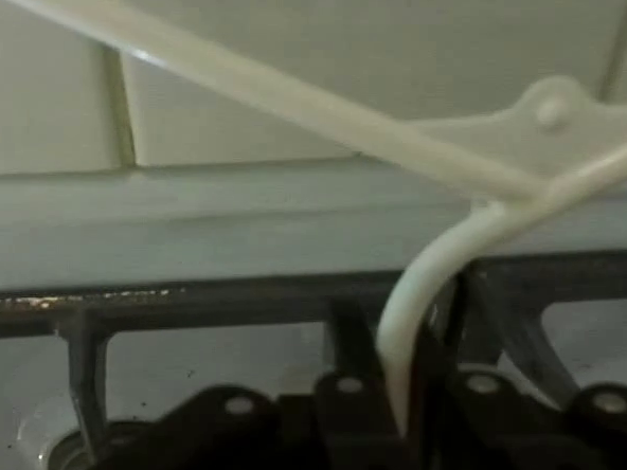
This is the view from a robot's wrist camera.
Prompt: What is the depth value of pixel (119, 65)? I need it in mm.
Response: 170 millimetres

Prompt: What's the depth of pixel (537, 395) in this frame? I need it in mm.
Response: 256 millimetres

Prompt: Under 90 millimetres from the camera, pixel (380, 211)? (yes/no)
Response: No

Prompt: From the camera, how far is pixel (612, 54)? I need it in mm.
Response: 183 millimetres

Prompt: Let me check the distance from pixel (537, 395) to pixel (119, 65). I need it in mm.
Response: 169 millimetres

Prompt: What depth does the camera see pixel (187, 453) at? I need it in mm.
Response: 106 millimetres

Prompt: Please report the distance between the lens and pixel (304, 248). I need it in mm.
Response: 219 millimetres

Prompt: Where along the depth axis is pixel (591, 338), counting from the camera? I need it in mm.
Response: 271 millimetres

